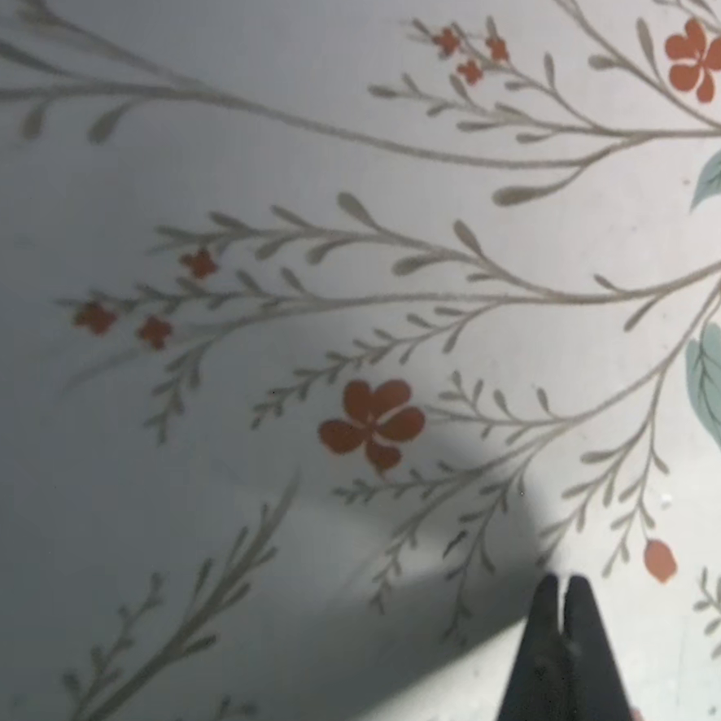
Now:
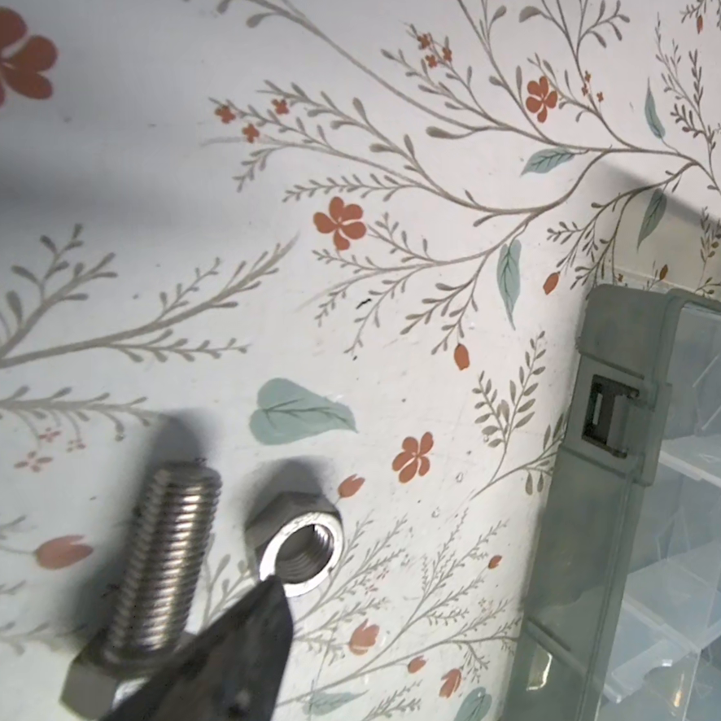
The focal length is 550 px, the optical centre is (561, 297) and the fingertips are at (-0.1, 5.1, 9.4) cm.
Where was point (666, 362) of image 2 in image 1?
out of view
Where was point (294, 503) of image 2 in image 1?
out of view
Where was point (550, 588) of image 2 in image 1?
out of view
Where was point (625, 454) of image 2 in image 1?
out of view
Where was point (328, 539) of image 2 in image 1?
out of view
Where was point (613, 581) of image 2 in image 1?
out of view
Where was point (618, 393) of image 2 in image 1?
out of view
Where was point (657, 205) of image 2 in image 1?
out of view
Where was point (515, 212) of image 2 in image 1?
[696, 277]
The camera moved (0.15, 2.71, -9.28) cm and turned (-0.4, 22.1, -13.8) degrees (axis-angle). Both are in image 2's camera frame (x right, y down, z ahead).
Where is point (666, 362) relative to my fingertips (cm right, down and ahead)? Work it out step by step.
Same point in image 1: out of view, so can't triangulate
Estimated depth ≈ 21.4 cm
Right of the camera = (x - centre x) × depth / focal length = (666 - 561) × 21.4 / 550 = 4.1 cm
Down from the camera = (y - centre y) × depth / focal length = (362 - 297) × 21.4 / 550 = 2.5 cm
From the fingertips = (right, down, depth) - fingertips = (4.1, 2.5, 21.4) - (-0.1, 5.1, 9.4) = (4.2, -2.6, 12.0) cm
Would closing now pinch that exact spot? no
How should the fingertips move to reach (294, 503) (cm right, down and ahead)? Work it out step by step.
Same point in image 1: out of view, so can't triangulate
Estimated depth ≈ 15.8 cm
Right of the camera ≈ -7.7 cm
Down from the camera ≈ 5.5 cm
From the fingertips = (right, down, depth) - fingertips = (-7.7, 5.5, 15.8) - (-0.1, 5.1, 9.4) = (-7.6, 0.4, 6.4) cm
Would closing now pinch that exact spot? no
